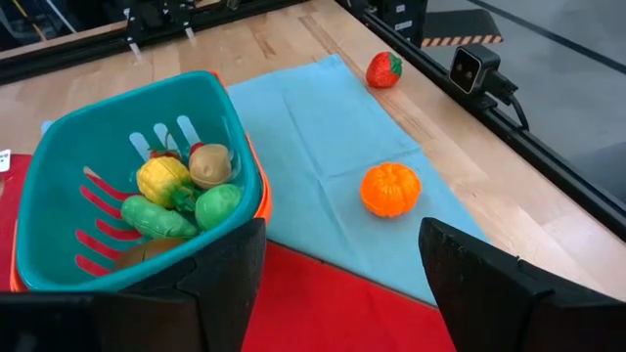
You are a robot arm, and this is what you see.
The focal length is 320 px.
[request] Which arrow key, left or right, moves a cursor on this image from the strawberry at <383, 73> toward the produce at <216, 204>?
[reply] Left.
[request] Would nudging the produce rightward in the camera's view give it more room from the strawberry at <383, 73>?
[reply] No.
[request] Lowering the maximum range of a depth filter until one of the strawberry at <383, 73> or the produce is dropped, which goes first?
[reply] The strawberry.
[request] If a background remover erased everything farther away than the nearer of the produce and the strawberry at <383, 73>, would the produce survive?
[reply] Yes.
